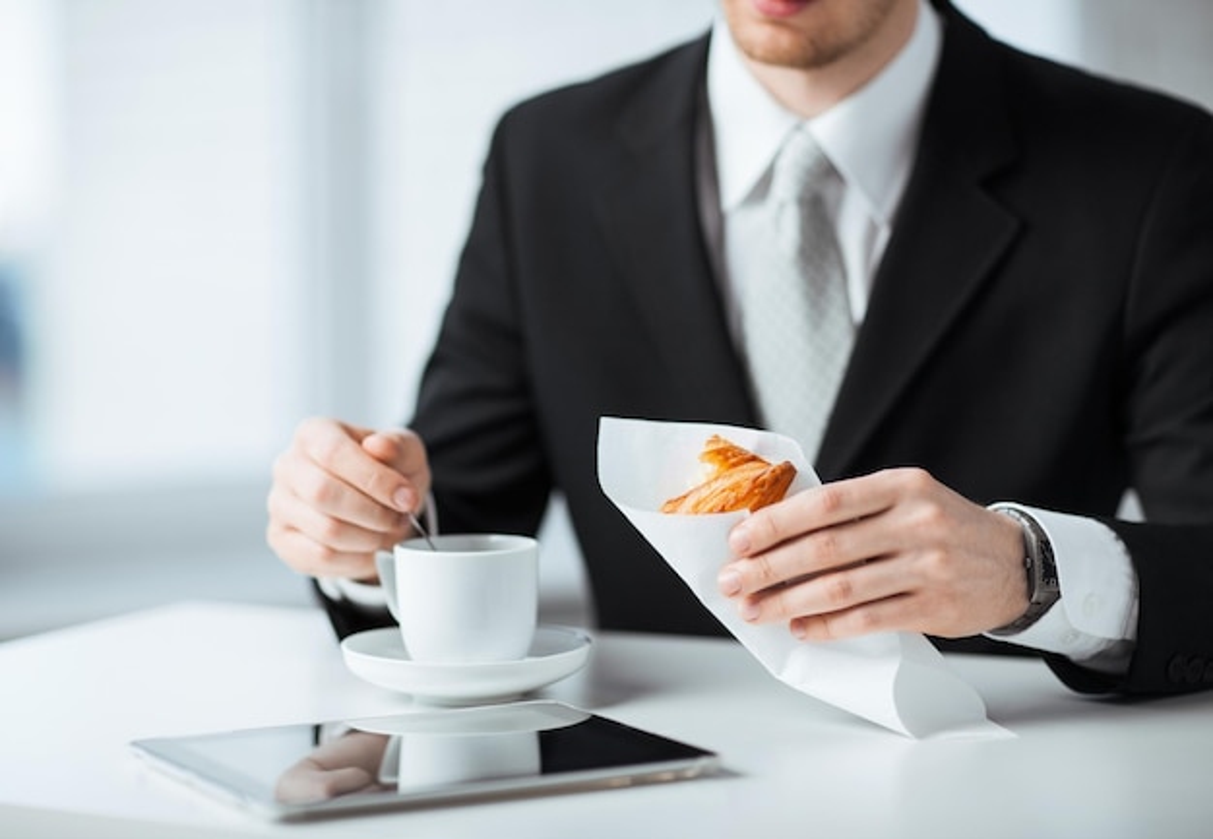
Q: The white shirt cuff at 1086,593 less wide than 0.6 ft?
A: Yes.
Q: The white coffee cup less wide than 0.4 ft?
A: Yes.
